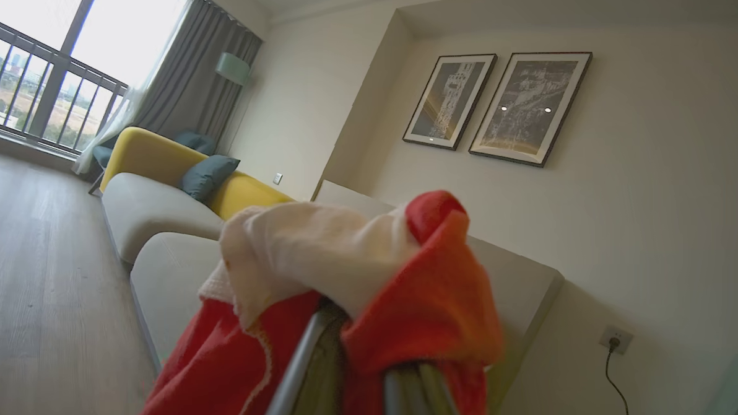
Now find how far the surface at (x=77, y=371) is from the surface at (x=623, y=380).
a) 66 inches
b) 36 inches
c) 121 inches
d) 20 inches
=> a
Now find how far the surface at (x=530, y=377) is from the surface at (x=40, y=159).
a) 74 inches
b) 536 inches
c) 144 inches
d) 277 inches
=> c
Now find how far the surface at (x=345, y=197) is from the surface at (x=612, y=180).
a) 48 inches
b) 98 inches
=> a
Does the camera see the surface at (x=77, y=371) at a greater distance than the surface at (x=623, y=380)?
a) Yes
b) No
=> b
